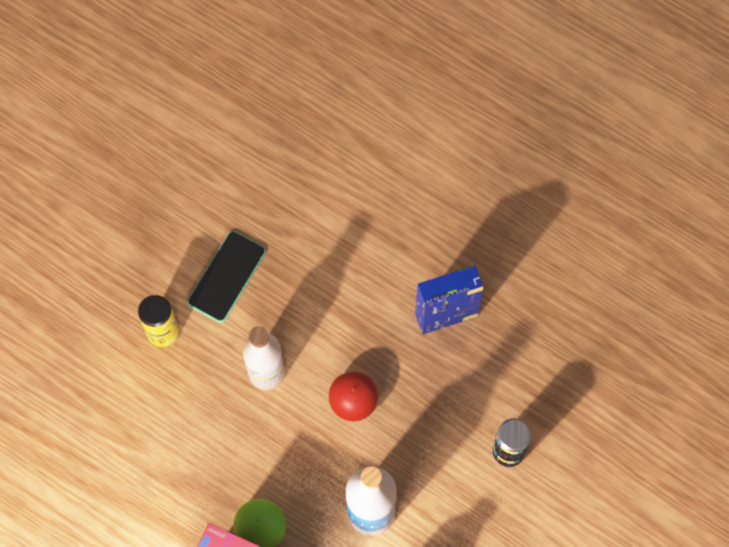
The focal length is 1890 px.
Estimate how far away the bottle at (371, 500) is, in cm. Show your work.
Physical size ≈ 7.4 cm
Opposite edges: (346, 500), (395, 500)
Size in pixels = 395 − 346 = 49 px
Distance = focal length × physical size ÷ size in pixels = 1890 × 7.4 ÷ 49 = 285.4 cm
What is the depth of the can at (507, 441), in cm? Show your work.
Physical size ≈ 5.0 cm
Opposite edges: (495, 437), (526, 447)
Size in pixels = √((526 − 495)² + (447 − 437)²) = 33 px
Distance = focal length × physical size ÷ size in pixels = 1890 × 5.0 ÷ 33 = 286.4 cm
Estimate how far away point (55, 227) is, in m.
3.169
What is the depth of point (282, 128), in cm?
321.9
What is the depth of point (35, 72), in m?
3.251
